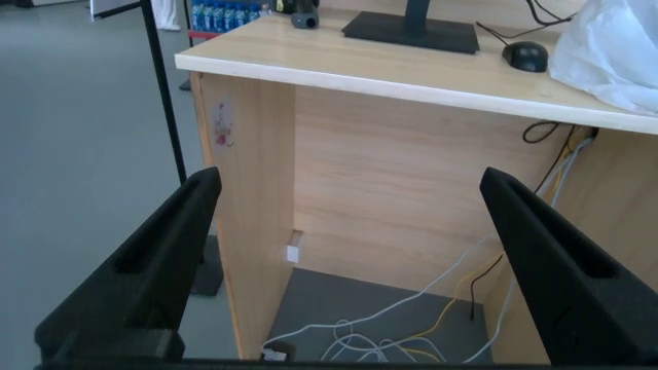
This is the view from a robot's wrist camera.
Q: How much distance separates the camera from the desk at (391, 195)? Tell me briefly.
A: About 103.8 cm from the camera.
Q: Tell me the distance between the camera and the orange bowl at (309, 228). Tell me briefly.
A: There isn't an orange bowl in this view.
